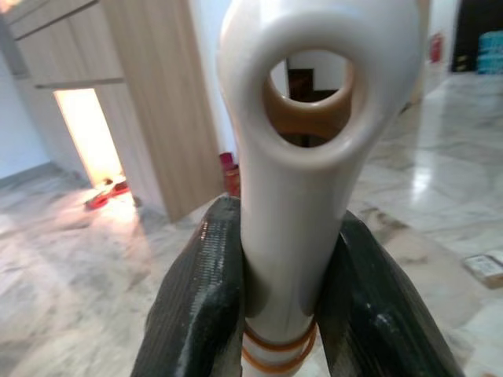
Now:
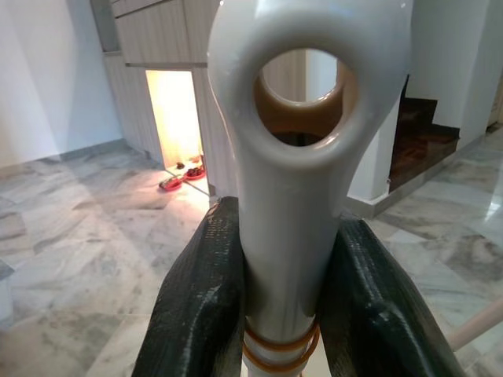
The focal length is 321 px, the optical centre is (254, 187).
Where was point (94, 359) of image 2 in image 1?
out of view
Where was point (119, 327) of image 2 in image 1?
[28, 350]
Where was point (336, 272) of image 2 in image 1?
on the gripper
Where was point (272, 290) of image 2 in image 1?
on the gripper
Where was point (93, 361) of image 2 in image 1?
out of view
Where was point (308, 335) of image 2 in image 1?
on the gripper
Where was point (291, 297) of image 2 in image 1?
on the gripper
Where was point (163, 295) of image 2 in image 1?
on the gripper
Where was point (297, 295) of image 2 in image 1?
on the gripper
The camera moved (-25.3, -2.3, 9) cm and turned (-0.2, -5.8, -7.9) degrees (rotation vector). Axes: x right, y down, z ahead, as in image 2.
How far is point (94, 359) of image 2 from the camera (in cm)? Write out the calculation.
Match in image 1: out of view, so can't triangulate
Depth ~ 93.8 cm
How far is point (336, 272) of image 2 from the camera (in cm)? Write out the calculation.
Match in image 1: it moves with the camera, so can't triangulate
Depth ~ 7.0 cm
